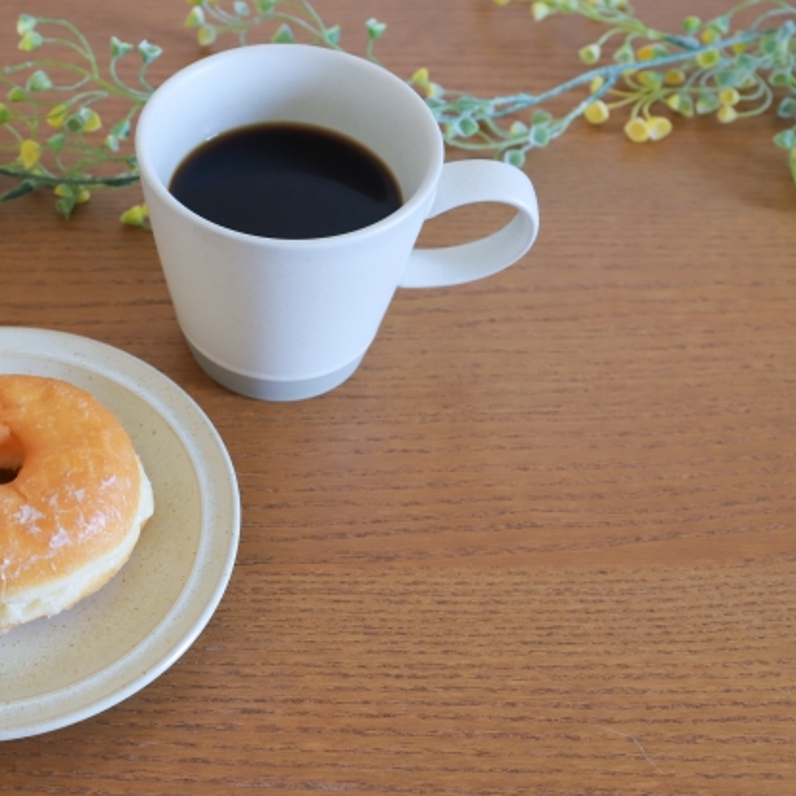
How far into the scene is the mug rim at pixel column 280, row 242, counting from the camera?
about 39.5 cm
Assess if the spot at column 313, row 459 is at a larger distance from the camera than the white ceramic plate at pixel column 29, row 655. Yes or no?
yes
What distance separates the speckled plate rim at pixel column 18, row 708 from the camera?
about 37.4 cm
How far is the white coffee mug at pixel column 321, row 279 from the mug rim at pixel column 280, row 242?
about 2.0 cm
